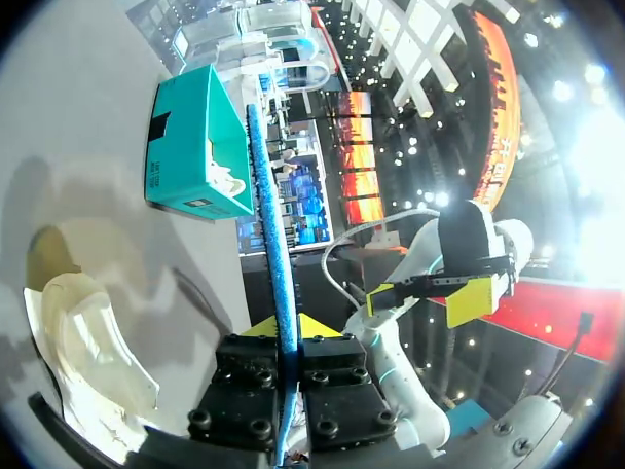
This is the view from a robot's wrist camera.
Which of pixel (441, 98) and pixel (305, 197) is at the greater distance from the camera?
Pixel (305, 197)
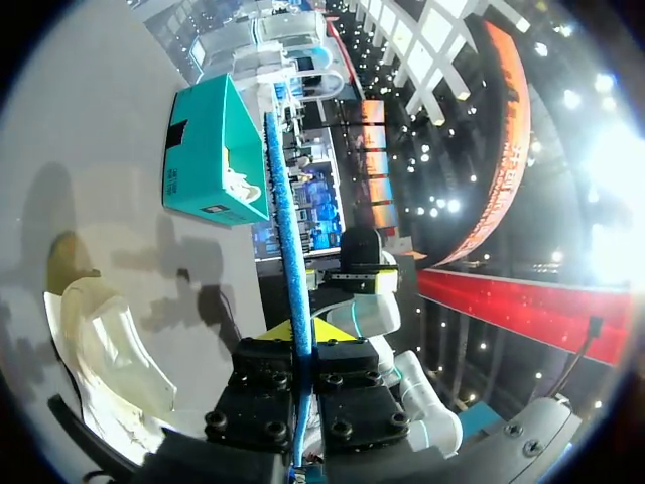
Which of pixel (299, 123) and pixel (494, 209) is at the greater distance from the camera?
Pixel (299, 123)
